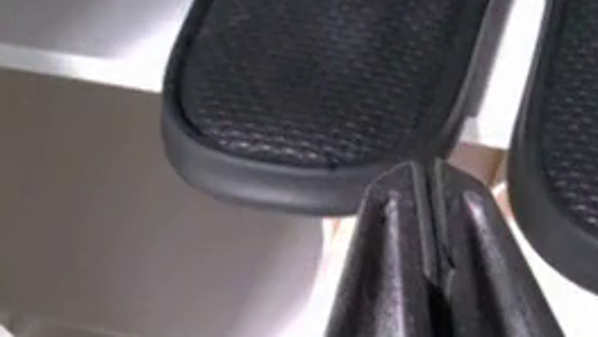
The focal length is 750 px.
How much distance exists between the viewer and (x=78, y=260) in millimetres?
458

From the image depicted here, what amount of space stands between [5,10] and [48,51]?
0.023 m

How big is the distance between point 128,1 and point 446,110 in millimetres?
103

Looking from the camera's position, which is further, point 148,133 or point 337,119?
point 148,133

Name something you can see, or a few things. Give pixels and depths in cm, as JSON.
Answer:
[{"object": "black slippers", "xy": [562, 26], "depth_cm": 19.0}]

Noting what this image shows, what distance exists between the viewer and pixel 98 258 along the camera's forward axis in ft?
1.496

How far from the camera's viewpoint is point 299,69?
192mm

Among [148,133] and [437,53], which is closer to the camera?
[437,53]

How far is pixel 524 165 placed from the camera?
17.4 centimetres

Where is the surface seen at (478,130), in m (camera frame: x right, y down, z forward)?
(0.048, -0.010, 0.197)

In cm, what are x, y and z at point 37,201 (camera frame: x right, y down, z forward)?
(-16.1, 2.2, 48.2)

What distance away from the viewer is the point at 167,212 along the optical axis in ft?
1.520

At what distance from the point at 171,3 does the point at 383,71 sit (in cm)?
7.2

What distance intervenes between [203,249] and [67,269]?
83 millimetres

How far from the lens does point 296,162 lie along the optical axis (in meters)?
0.179

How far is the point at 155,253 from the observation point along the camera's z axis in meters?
0.451

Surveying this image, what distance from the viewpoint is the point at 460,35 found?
194mm
